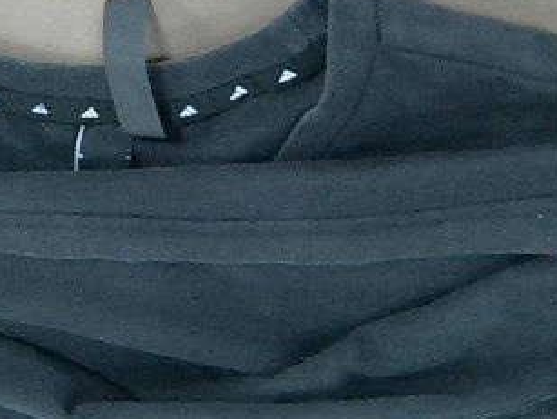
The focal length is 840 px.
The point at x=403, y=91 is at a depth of 0.30m.
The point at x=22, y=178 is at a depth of 0.31m.
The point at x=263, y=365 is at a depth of 0.33m.
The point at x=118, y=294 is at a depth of 0.33m.
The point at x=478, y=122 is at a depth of 0.30m.
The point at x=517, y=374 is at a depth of 0.32m.
